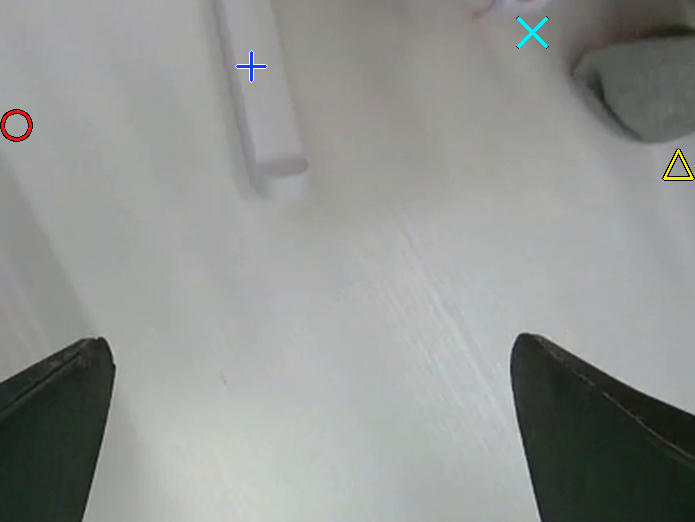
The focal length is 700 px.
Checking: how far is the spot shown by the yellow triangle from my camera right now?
Roughly 50.3cm.
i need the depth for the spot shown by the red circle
It's 37.6cm away.
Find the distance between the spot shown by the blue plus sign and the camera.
Roughly 39.9cm from the viewpoint.
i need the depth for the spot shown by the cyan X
47.7cm.
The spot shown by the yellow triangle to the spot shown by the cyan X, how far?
Best guess: 14.1cm.
